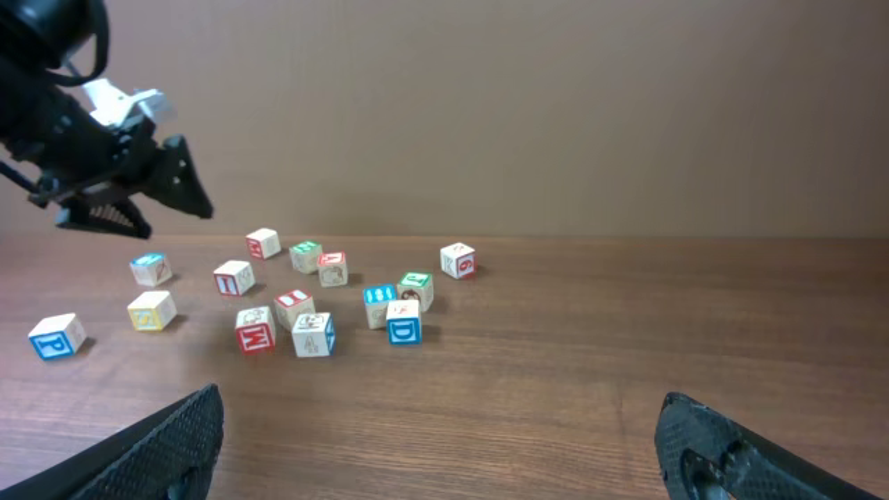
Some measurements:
need width of the red-faced cube at x=254, y=327
Measure in cm. Just the number.
=> 3.3
Judging from the image, how far is the blue-faced cube at x=57, y=338 from the red-faced cube at x=254, y=327, in cm? Just the number.
=> 19.8
